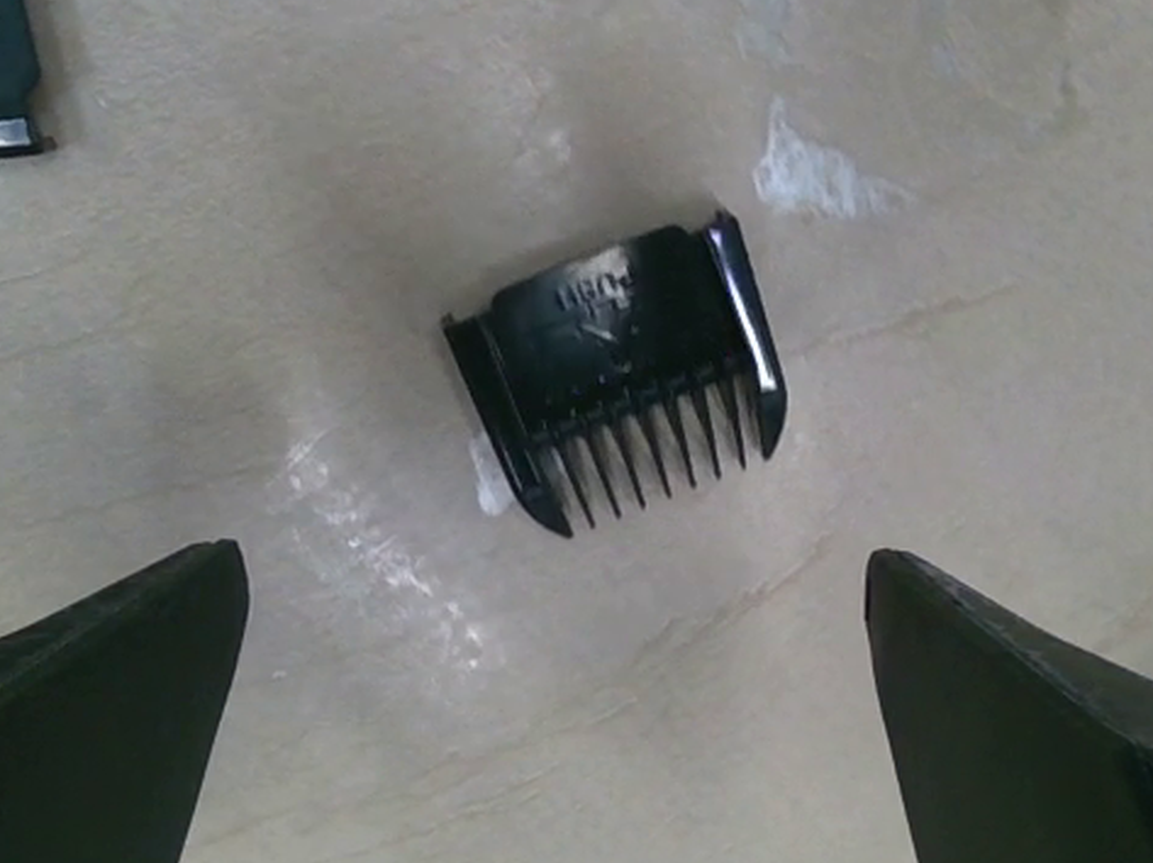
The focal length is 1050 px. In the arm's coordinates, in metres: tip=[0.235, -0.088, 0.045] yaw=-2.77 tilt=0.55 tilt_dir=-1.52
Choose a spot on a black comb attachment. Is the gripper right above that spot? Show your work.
Black comb attachment: at (622, 371)
Spot straight below the gripper: (524, 489)
Gap right in the picture ≈ 0.016 m
Gap up in the picture ≈ 0.021 m
Picture right, in the arm's axes = (cos(yaw), sin(yaw)) = (cos(-2.77), sin(-2.77)) = (-0.932, -0.363)
Picture up, in the arm's axes = (-sin(yaw), cos(yaw)) = (0.363, -0.932)
Move = gap right · picture right + gap up · picture up = 0.016 · (-0.932, -0.363) + 0.021 · (0.363, -0.932) = (-0.007, -0.025) m
Target = tip + move = (0.235, -0.088) + (-0.007, -0.025) = (0.228, -0.113) m
Length of the move = √((-0.007)² + (-0.025)²) = 0.026 m
Lined up (within 0.02 m)? 0.026 ≥ 0.02, so no
